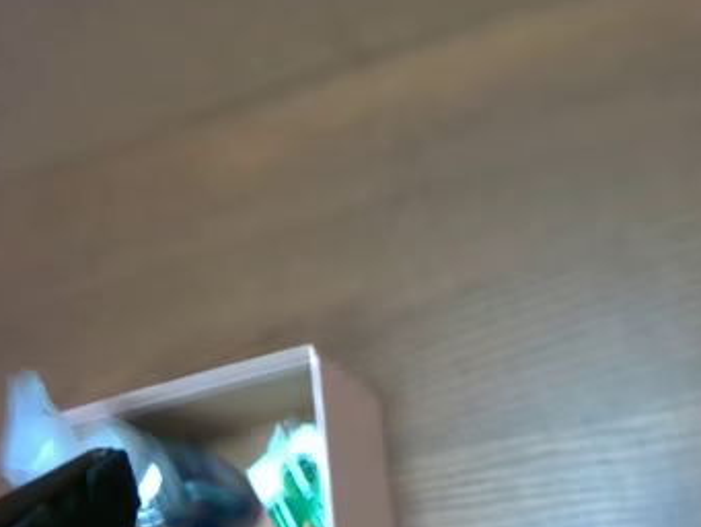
Q: distance camera point (177, 324)
Answer in cm.
A: about 56.9cm
Q: How distant is point (562, 44) from point (416, 357)? Answer in cm.
A: about 29.5cm
Q: Q: distance between point (48, 499) and point (99, 62)? Answer in cm.
A: about 59.0cm
Q: In this picture, how far from the camera is point (99, 62)? Answer in cm.
A: about 60.7cm
Q: What's the depth of point (128, 480) in this frame? Answer in cm.
A: about 10.2cm
Q: distance from camera to point (453, 340)? Answer in cm.
A: about 46.6cm
Q: Along the viewing direction, how far away is point (416, 357)? Answer in cm.
A: about 47.1cm
Q: farther from camera: point (48, 499) or point (562, 44)?
A: point (562, 44)
